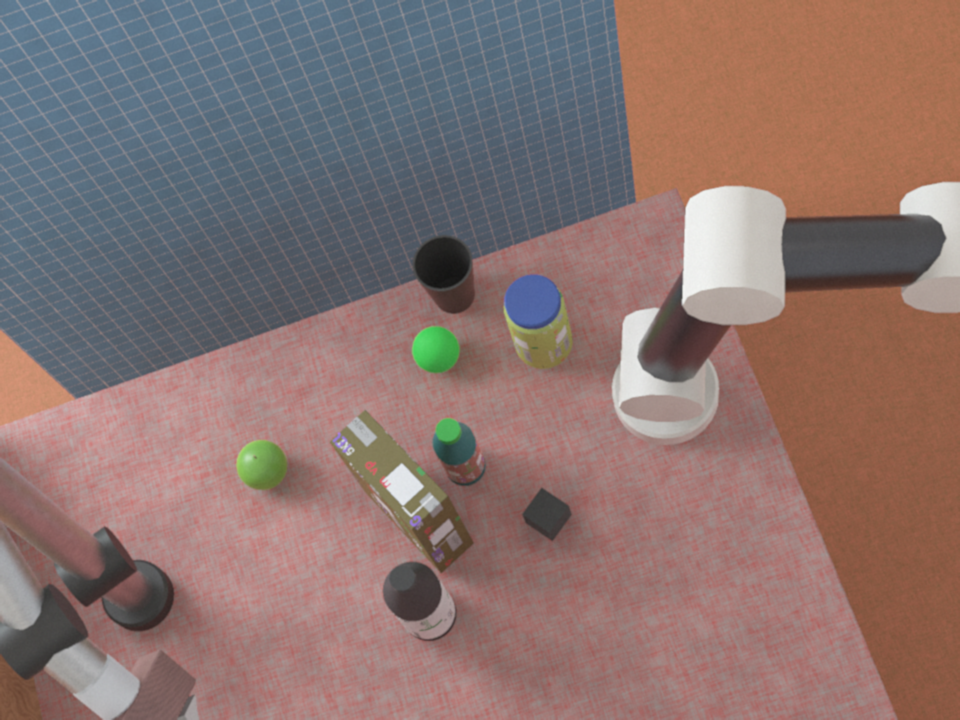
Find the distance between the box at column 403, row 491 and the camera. roughly 1.95 metres
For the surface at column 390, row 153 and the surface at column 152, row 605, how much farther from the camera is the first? roughly 0.38 metres
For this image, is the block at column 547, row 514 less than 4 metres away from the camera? yes
